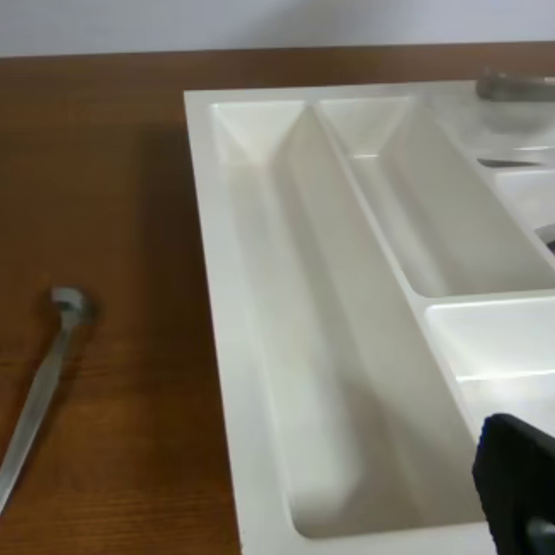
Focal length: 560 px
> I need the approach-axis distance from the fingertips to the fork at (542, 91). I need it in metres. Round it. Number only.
0.34
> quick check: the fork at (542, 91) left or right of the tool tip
right
